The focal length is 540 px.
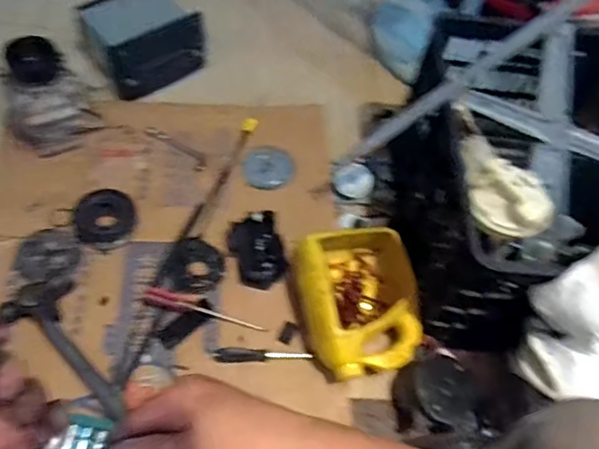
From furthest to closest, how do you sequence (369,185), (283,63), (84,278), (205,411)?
(283,63) → (369,185) → (84,278) → (205,411)

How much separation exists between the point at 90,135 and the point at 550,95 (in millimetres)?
825

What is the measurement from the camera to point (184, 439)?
30.8 cm

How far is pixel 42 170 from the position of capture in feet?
3.385

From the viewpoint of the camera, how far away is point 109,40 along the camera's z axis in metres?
1.061

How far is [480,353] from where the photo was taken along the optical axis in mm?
893

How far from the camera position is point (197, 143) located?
1.073m

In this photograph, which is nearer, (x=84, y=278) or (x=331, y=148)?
(x=84, y=278)

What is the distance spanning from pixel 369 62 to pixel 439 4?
0.933 feet

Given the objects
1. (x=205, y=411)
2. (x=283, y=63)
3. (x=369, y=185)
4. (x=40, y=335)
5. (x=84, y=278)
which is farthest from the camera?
(x=283, y=63)

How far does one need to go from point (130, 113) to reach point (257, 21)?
41.3 centimetres

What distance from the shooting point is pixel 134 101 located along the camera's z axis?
1.137 meters

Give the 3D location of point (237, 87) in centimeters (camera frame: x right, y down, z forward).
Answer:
(-14.1, -30.7, 123.0)

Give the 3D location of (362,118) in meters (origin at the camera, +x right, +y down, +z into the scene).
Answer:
(0.135, -0.228, 1.192)

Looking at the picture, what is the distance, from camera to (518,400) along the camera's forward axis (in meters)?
0.827

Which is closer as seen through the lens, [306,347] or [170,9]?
[306,347]

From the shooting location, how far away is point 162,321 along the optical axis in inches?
33.37

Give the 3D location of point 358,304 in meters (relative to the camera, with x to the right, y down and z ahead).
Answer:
(0.097, 0.135, 0.900)

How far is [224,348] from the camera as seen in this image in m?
0.828

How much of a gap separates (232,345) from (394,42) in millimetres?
850

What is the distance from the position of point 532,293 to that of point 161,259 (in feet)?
1.896

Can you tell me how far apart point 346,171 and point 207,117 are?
318 millimetres

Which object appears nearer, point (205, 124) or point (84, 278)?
point (84, 278)
